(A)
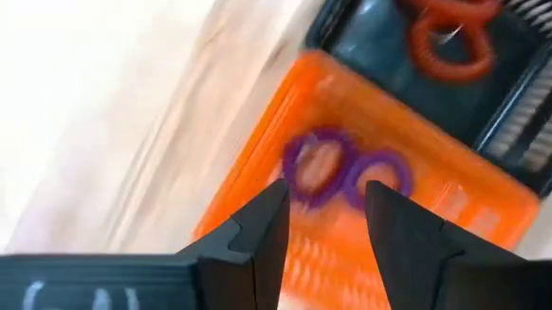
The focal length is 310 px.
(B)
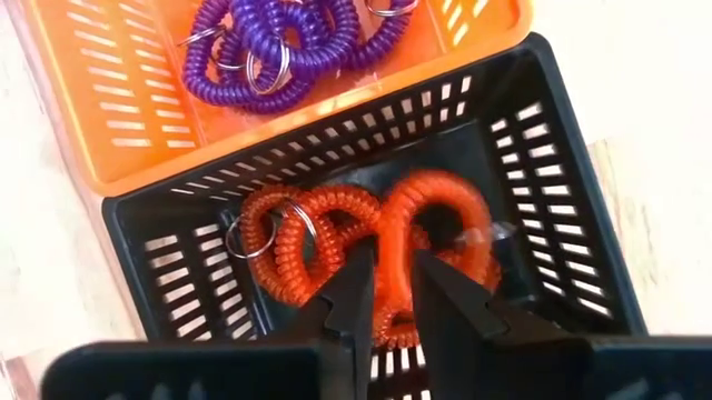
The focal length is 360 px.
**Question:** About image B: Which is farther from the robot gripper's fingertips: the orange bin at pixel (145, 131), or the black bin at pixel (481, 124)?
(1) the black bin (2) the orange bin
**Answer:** 2

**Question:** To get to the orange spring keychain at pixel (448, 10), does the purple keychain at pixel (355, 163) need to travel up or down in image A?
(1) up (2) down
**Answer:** 1

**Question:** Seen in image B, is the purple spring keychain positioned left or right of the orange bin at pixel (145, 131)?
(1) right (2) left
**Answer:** 1

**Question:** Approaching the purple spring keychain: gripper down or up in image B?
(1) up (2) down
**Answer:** 1

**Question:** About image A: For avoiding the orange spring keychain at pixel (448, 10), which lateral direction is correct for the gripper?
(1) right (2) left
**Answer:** 2

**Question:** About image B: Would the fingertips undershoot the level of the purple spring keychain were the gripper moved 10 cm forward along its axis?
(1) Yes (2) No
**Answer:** 2

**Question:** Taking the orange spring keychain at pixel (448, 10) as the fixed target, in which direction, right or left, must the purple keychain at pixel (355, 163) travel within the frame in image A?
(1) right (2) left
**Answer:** 1

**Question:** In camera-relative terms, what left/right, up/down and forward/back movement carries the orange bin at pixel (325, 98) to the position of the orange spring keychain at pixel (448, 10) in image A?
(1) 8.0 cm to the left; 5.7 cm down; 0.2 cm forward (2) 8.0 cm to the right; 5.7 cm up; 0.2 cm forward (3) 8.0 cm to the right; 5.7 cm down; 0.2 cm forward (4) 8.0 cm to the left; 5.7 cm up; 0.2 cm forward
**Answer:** 2

